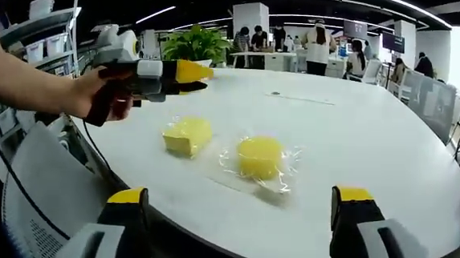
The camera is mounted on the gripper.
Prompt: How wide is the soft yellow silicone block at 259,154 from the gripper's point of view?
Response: 0.066 m

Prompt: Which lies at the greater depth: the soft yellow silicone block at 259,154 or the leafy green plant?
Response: The leafy green plant

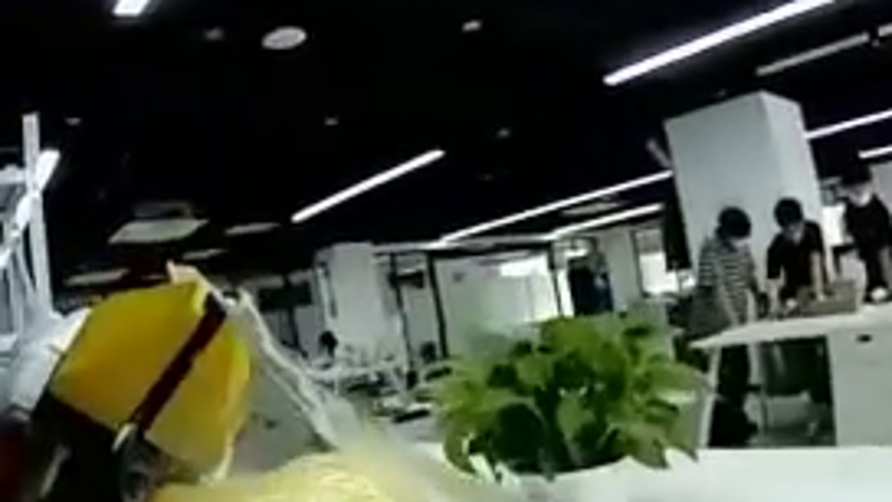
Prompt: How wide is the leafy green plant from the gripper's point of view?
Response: 0.187 m

